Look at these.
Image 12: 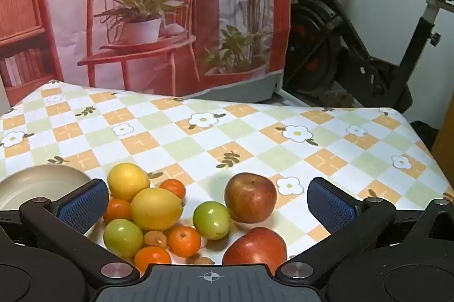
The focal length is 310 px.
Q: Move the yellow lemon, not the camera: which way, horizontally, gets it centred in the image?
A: right
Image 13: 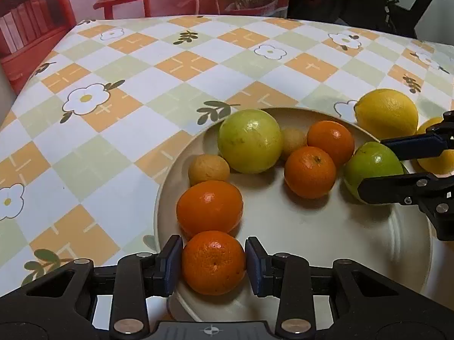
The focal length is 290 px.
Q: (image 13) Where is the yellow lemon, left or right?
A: right
